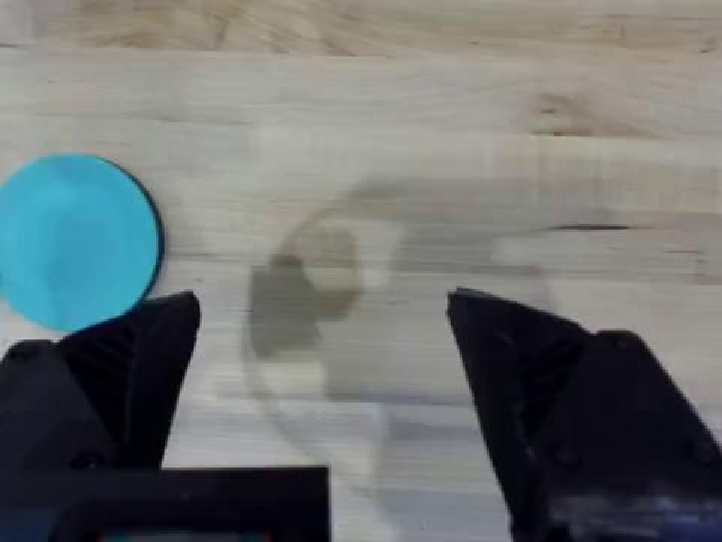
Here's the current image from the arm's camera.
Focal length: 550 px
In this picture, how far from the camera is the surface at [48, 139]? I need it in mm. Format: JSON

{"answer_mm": 346}

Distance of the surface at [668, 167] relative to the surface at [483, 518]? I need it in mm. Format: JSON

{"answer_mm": 258}

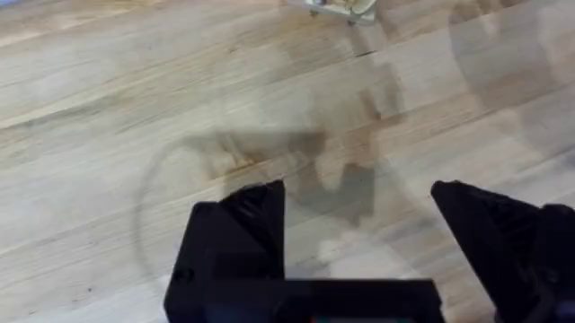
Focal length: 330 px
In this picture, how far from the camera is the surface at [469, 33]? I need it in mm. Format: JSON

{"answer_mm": 458}

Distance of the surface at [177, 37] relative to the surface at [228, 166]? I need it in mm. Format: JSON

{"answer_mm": 174}

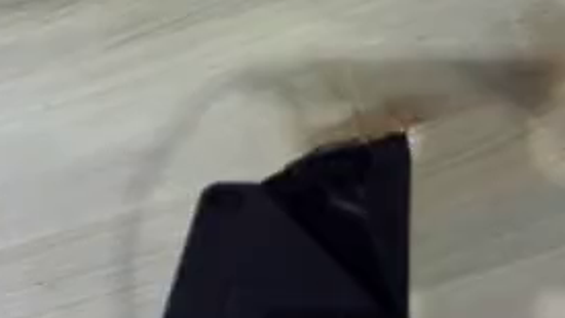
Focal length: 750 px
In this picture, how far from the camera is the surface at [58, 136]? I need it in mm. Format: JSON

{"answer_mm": 450}

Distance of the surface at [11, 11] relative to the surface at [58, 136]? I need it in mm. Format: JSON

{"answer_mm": 76}

